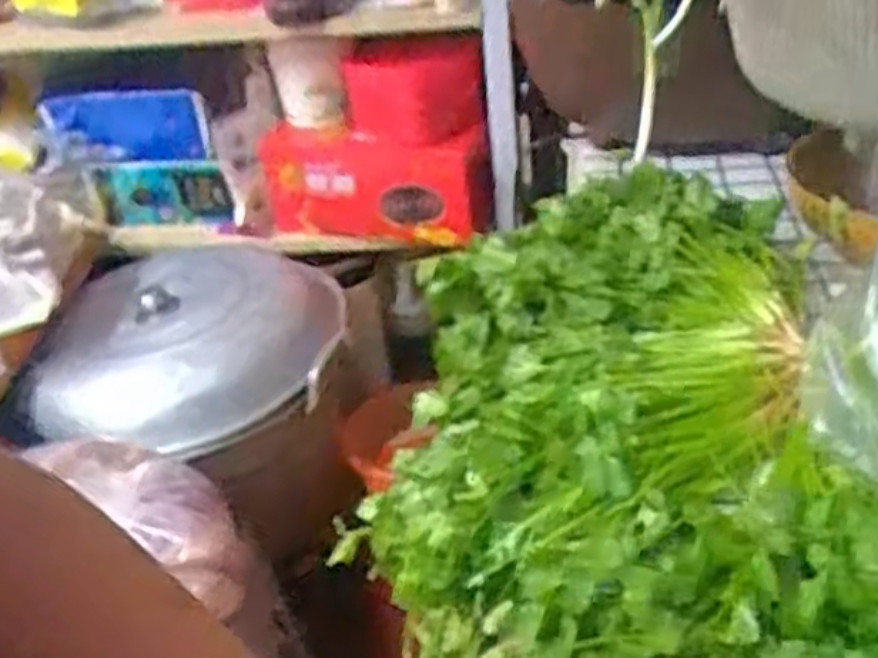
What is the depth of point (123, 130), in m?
1.335
